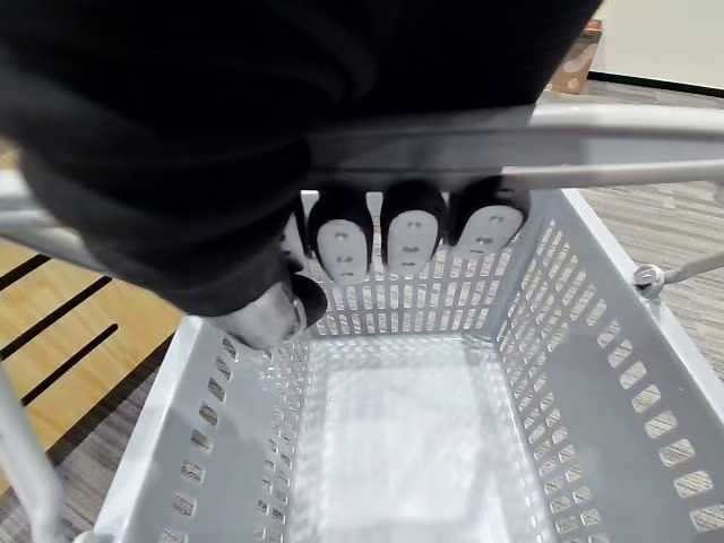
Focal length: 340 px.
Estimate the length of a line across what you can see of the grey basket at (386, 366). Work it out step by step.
Physical size ~ 25.6 cm
Opposite edges: (162, 366), (708, 366)
Size in the image = 708 - 162 = 546 px
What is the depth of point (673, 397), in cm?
15.3
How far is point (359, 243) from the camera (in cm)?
8.7
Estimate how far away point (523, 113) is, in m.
0.068
